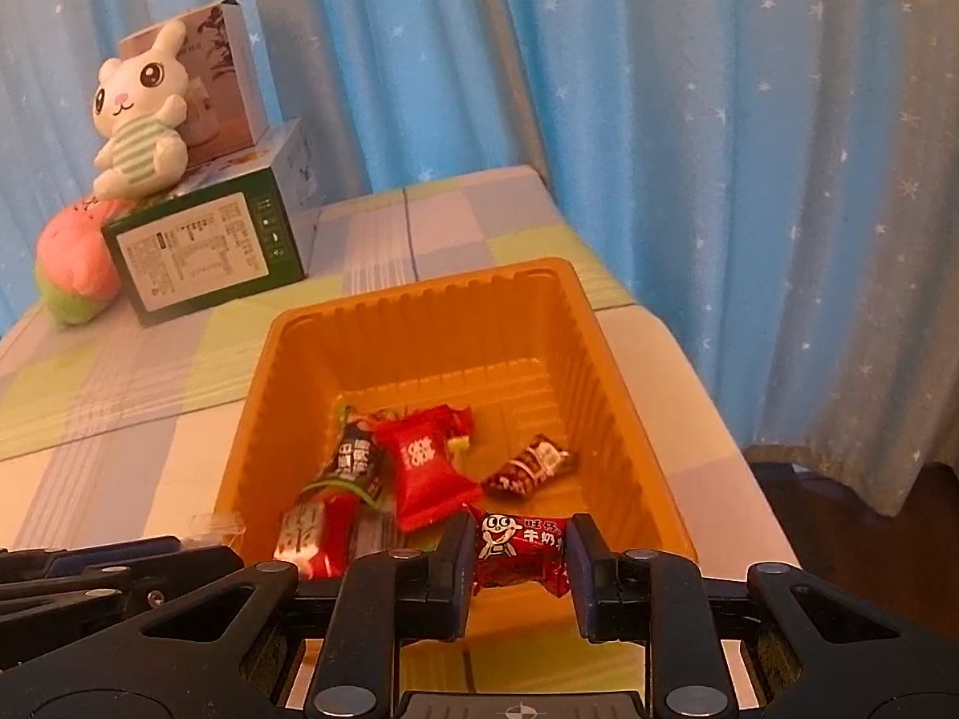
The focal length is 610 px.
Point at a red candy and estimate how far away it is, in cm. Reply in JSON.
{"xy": [514, 548], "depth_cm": 12.9}
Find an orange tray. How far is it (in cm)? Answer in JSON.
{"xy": [510, 345], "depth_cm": 43.2}
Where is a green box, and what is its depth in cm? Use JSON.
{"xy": [233, 233], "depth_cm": 54.0}
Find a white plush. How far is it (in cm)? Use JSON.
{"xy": [140, 102], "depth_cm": 47.5}
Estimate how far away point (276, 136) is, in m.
0.63
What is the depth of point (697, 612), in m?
0.08
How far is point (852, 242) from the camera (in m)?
0.86
